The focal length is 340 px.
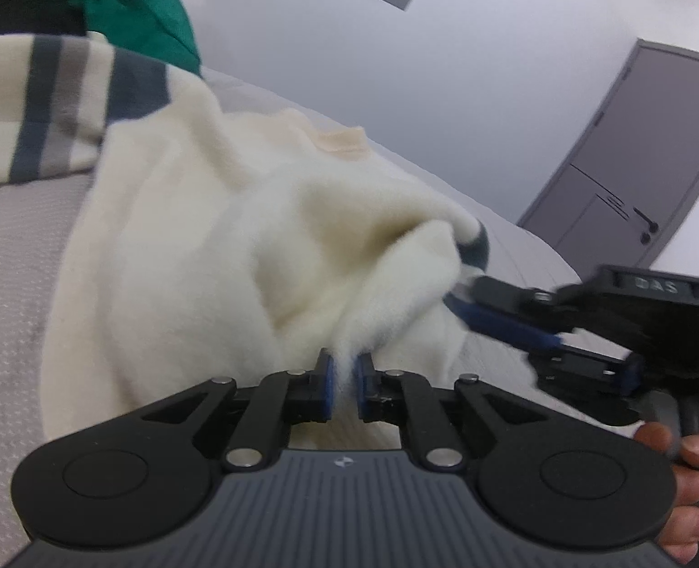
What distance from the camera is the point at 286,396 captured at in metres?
0.092

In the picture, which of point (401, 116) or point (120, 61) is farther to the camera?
point (401, 116)

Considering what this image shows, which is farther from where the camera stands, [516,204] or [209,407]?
[516,204]

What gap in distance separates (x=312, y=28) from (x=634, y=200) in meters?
1.789

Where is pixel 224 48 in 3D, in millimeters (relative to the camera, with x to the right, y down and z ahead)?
(-618, -1166, 1319)

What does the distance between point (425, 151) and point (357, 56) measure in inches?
23.99

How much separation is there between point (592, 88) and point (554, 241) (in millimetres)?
992

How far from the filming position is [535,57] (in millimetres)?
1324

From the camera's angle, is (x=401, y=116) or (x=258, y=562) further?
(x=401, y=116)

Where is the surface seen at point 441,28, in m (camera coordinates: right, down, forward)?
(0.451, -1.247, 1.288)

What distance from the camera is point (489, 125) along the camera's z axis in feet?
5.173

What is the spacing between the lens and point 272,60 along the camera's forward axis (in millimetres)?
1383

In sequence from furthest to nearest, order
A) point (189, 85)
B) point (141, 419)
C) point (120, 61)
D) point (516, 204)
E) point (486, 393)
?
point (516, 204) > point (189, 85) > point (120, 61) > point (486, 393) > point (141, 419)

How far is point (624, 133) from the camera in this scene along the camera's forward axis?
1.293 m

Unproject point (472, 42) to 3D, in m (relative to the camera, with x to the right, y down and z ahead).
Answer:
(0.616, -1.207, 1.318)

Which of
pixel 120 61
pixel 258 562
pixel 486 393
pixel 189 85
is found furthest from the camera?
pixel 189 85

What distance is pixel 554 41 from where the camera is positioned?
1.250m

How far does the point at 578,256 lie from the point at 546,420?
6.067ft

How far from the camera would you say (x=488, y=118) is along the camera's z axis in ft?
5.095

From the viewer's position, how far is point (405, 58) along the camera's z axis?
1390 millimetres

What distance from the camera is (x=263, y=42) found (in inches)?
52.17

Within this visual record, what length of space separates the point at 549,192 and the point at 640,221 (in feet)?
2.274

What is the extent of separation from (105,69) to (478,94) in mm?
1721
